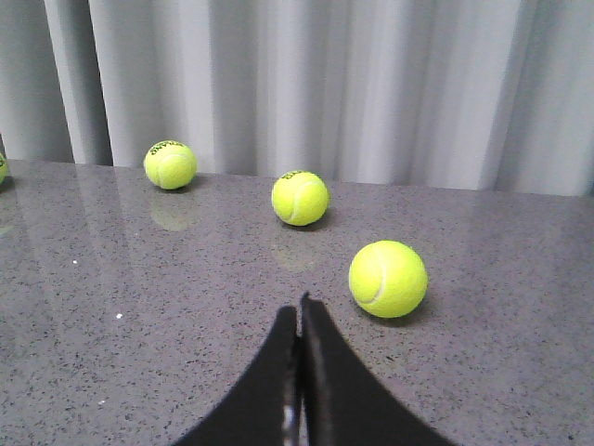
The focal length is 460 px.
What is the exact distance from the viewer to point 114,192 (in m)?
0.633

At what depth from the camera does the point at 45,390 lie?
1.057 feet

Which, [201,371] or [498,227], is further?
[498,227]

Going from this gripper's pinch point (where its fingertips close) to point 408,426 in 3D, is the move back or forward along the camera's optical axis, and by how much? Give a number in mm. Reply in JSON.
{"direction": "back", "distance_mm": 52}

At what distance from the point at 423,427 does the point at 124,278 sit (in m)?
0.427

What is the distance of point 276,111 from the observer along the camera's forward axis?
0.676 metres

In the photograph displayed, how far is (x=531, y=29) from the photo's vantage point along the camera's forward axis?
0.615m

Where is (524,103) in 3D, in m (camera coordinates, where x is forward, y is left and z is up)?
(0.658, -0.329, 0.155)

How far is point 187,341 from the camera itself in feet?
1.213

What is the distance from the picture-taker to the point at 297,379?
87 millimetres

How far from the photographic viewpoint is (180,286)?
43.8 centimetres

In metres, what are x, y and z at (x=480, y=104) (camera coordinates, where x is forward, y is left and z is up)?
(0.637, -0.258, 0.149)

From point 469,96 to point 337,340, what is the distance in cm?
62.4

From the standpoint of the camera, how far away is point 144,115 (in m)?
0.696

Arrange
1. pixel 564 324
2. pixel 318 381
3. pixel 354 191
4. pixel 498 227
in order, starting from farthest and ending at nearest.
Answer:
pixel 354 191, pixel 498 227, pixel 564 324, pixel 318 381

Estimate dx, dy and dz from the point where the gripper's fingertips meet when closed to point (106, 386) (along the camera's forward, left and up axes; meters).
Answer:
(0.210, 0.136, -0.092)

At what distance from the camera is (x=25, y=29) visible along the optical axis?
0.664 meters

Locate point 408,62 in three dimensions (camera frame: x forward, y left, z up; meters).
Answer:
(0.626, -0.156, 0.203)

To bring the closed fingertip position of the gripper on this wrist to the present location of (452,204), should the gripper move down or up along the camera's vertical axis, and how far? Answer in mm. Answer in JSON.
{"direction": "up", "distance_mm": 42}

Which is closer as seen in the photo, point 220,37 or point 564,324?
point 564,324

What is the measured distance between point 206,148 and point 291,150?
5.05 inches

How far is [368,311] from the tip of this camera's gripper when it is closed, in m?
0.290

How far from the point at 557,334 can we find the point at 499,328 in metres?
0.047

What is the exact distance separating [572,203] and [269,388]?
695mm

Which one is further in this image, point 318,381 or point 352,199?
point 352,199

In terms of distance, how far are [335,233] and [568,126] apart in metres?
0.378

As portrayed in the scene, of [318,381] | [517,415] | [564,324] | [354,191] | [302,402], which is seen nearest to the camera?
[318,381]
